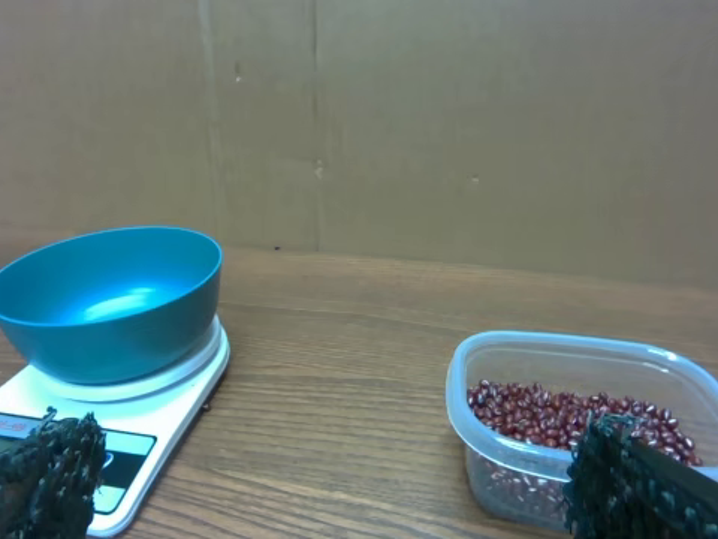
Distance of the point at (x=530, y=301) from the lens in centimeters?
=> 53.8 centimetres
Note to self: check how much farther the point at (x=584, y=171) is from the camera than the point at (x=261, y=361). I need it in centimeters.
=> 12.1 centimetres
Ranking the point at (x=229, y=211) and the point at (x=12, y=491) by distance from the camera, which comes out farther?
=> the point at (x=229, y=211)
How far from the camera would you say the point at (x=81, y=90) is in centimeters?
=> 62.4 centimetres
Say the depth of the point at (x=96, y=472). I need it in centimeters.
=> 9.1 centimetres
